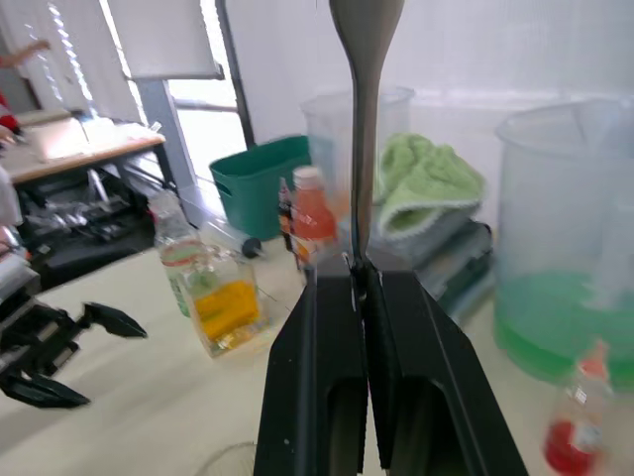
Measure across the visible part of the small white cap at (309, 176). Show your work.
Actual span ≈ 4.0 cm
Opposite edges: (293, 178), (322, 176)
Apparent span = sqrt((322 - 293)^2 + (178 - 176)^2) = 29 px
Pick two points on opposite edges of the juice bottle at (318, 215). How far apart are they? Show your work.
Actual span ≈ 5.9 cm
Opposite edges: (292, 216), (333, 215)
Apparent span = sqrt((333 - 292)^2 + (216 - 215)^2) = 41 px
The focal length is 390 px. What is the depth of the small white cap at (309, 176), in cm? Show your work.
Distance = focal length * actual span / apparent span = 390 * 4.0 / 29 = 53.8 cm
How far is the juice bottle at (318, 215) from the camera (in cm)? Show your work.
Distance = focal length * actual span / apparent span = 390 * 5.9 / 41 = 56.1 cm
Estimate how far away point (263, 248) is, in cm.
76.1
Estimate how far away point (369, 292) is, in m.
0.077
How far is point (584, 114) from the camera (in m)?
0.431
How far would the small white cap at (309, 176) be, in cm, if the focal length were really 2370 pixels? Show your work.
Distance = focal length * actual span / apparent span = 2370 * 4.0 / 29 = 326.9 cm
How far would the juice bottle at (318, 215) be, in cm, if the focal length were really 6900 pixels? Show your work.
Distance = focal length * actual span / apparent span = 6900 * 5.9 / 41 = 992.9 cm
